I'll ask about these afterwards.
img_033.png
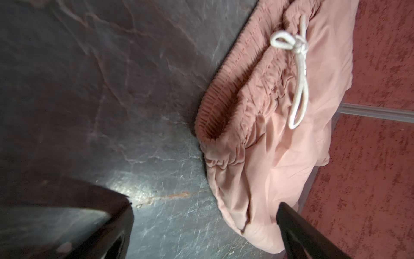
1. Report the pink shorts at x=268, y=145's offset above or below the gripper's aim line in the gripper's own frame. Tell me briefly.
About 12 millimeters up.
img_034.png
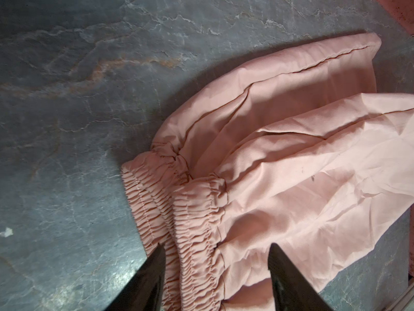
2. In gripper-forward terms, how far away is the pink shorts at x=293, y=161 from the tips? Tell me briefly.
81 millimeters or so.
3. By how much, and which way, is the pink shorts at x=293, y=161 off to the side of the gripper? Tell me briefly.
73 millimeters to the right.
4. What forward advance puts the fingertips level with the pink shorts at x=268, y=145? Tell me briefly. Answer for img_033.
55 millimeters or so.
